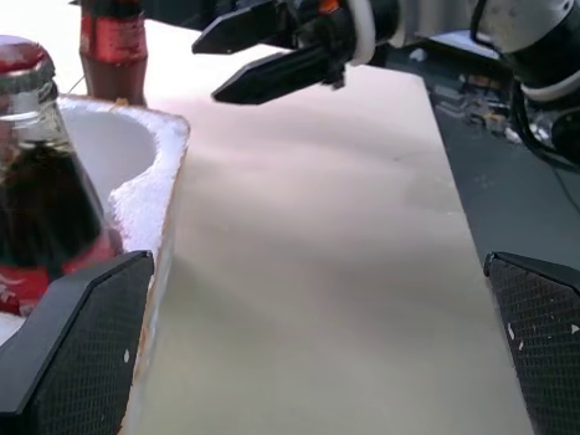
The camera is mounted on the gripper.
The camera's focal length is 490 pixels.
* **camera depth of the surface at column 439, row 0:** 329 millimetres
* **the surface at column 174, row 123 depth:** 249 millimetres
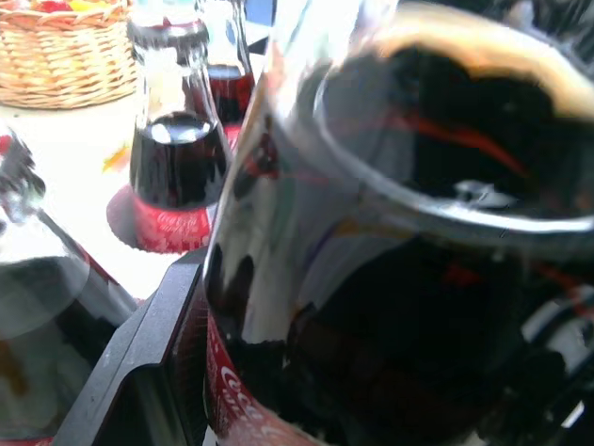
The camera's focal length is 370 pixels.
* **camera depth of the surface at column 72, row 16:** 330 millimetres
* **the surface at column 160, row 293 depth:** 71 millimetres
